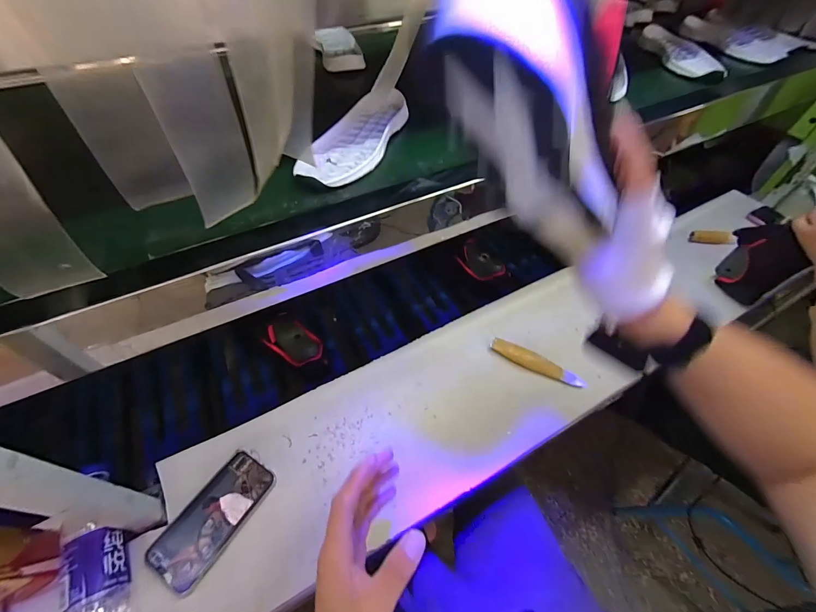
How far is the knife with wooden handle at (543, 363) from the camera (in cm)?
61.9
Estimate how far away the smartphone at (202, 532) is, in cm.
48.2
